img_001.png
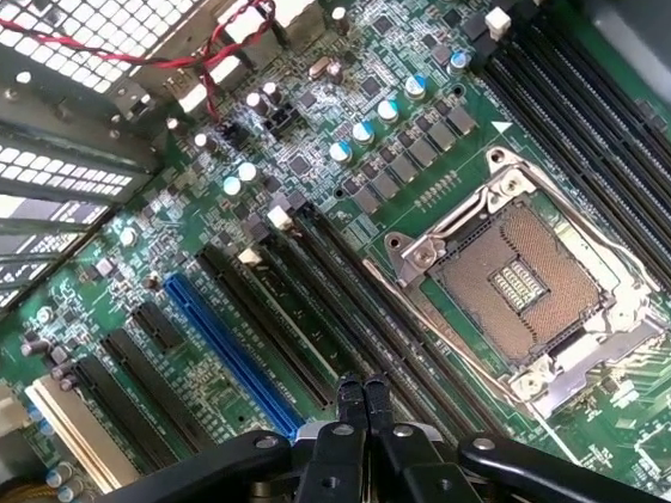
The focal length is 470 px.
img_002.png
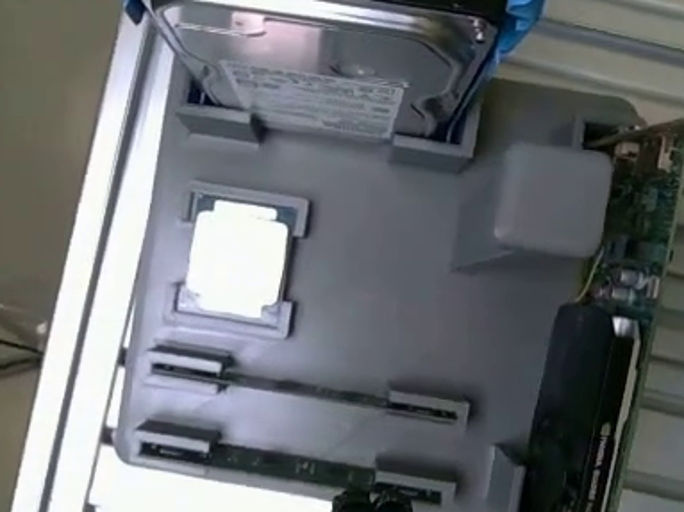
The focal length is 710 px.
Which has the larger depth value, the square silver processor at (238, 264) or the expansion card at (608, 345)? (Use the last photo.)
the square silver processor
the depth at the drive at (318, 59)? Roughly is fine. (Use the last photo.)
about 22 centimetres
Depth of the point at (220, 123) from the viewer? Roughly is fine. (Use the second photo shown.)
about 31 centimetres
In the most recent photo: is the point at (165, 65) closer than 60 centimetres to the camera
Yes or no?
yes
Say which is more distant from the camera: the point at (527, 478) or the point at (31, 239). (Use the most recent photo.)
the point at (31, 239)
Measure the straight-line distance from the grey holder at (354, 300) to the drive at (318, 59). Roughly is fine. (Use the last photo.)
about 13 centimetres
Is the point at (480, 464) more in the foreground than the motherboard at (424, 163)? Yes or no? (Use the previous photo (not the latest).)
yes
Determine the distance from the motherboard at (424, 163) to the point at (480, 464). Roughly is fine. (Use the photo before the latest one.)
about 13 centimetres
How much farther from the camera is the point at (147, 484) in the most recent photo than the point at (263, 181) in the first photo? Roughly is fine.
12 centimetres
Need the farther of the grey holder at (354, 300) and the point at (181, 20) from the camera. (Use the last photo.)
the grey holder at (354, 300)
